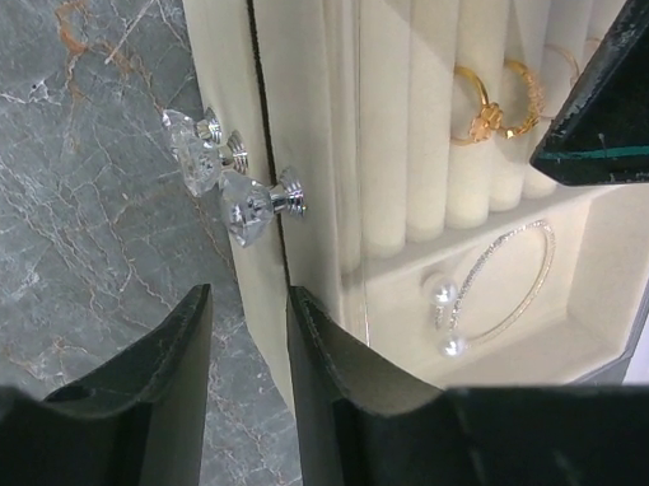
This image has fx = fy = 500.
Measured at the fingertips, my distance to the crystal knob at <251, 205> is 3 centimetres.
